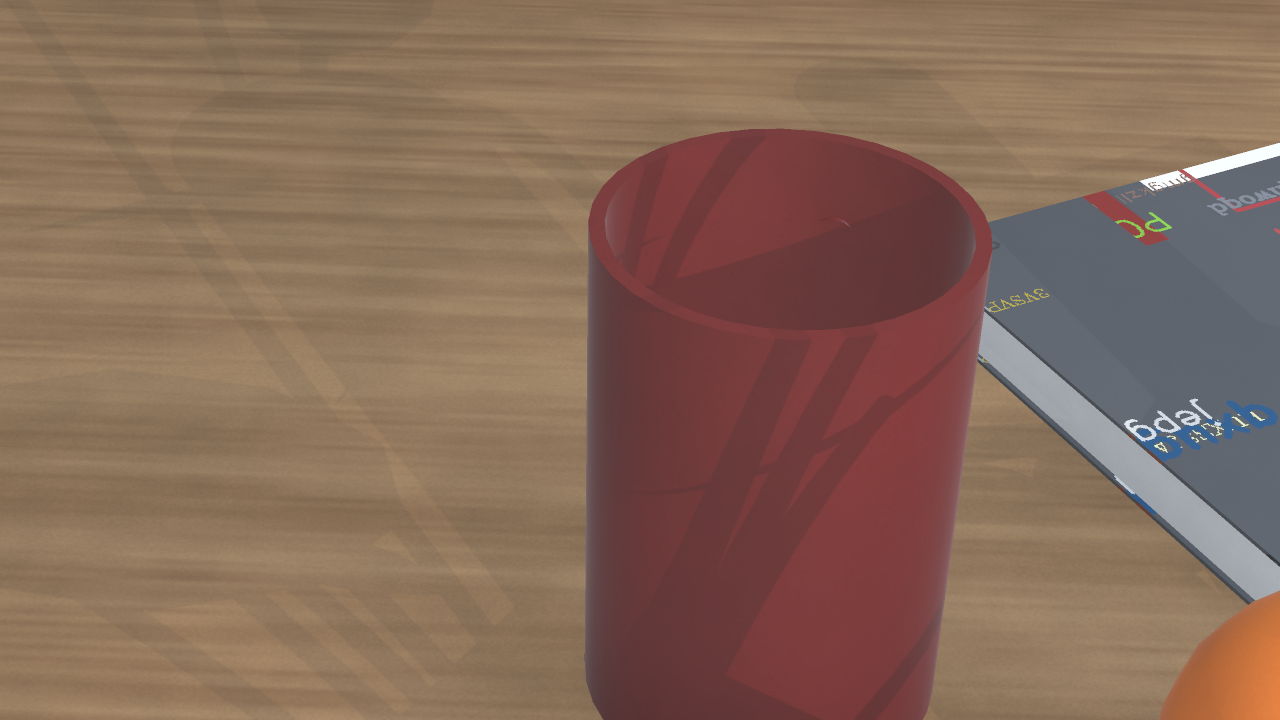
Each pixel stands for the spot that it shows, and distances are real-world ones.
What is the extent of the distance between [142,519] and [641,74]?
250 millimetres

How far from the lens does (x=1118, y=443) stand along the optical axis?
0.498 metres

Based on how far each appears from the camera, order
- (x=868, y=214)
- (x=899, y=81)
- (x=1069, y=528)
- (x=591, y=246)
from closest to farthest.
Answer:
(x=591, y=246), (x=868, y=214), (x=1069, y=528), (x=899, y=81)

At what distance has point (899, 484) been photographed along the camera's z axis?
38.2 cm

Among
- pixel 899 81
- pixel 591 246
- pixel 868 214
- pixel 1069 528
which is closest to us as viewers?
pixel 591 246

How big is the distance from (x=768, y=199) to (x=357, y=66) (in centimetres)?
27.8

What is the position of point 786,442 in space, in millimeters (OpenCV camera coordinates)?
(25, 14, 369)

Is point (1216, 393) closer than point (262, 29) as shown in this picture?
Yes

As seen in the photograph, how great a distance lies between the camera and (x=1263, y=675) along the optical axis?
360mm

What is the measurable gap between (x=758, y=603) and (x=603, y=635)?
0.044 m

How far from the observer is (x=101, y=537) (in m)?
0.478

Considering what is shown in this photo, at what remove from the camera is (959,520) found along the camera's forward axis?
48.9 centimetres

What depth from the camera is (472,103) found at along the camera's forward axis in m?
0.649

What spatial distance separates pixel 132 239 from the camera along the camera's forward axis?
1.908 ft

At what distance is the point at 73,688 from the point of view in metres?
0.439

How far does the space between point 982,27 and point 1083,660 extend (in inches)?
11.93

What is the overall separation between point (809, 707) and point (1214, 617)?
0.361ft

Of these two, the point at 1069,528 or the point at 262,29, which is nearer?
the point at 1069,528

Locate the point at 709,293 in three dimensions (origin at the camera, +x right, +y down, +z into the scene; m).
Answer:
(0.014, -0.014, 0.432)

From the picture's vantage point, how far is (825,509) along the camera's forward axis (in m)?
0.378

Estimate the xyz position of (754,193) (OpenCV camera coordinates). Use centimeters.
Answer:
(2.3, -3.3, 42.1)

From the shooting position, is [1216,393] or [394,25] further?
[394,25]
